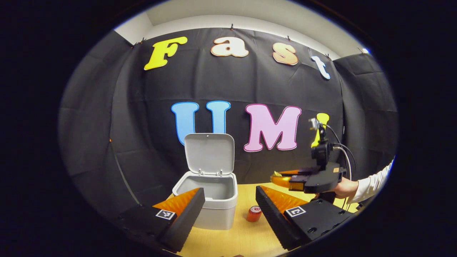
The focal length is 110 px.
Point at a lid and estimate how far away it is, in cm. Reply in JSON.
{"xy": [208, 146], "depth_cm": 43.7}
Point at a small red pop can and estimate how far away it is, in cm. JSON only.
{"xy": [254, 213], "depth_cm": 37.2}
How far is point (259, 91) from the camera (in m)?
0.592
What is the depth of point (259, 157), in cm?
69.4
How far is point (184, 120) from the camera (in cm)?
60.7
